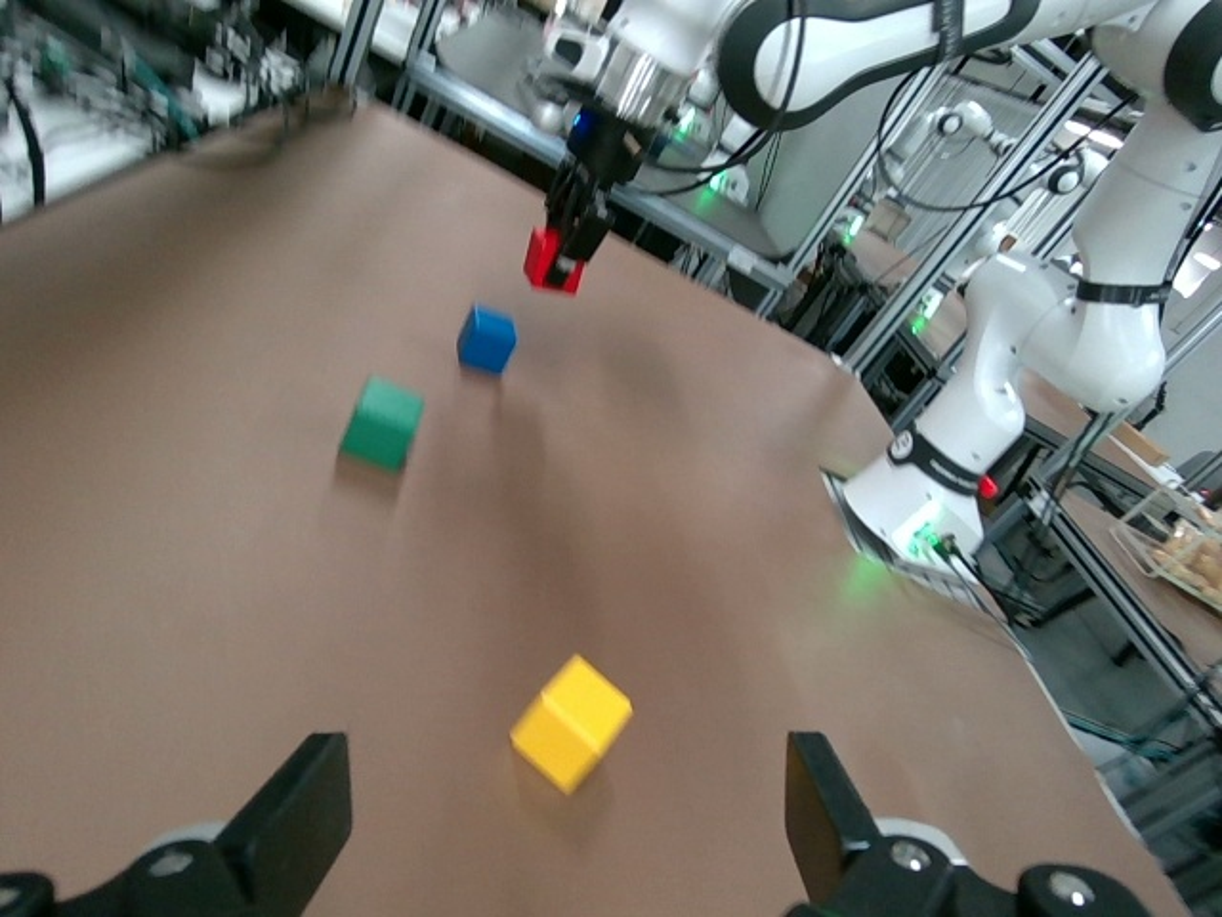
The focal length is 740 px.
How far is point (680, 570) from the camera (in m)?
0.72
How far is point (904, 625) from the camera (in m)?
0.87
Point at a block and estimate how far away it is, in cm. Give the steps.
Position in the image: (579, 715)
Opposite edges: (534, 767), (609, 682)
Span in pixels = sqrt((609 - 534)^2 + (767 - 682)^2) = 113 px
Physical span: about 7.0 cm
Distance = focal length * physical span / span in pixels = 740 * 7.0 / 113 = 45.8 cm
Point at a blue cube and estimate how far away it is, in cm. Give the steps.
Position in the image: (489, 335)
Opposite edges: (477, 368), (498, 313)
Span in pixels = sqrt((498 - 477)^2 + (368 - 313)^2) = 59 px
Physical span: about 6.5 cm
Distance = focal length * physical span / span in pixels = 740 * 6.5 / 59 = 81.5 cm
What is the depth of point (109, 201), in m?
0.71
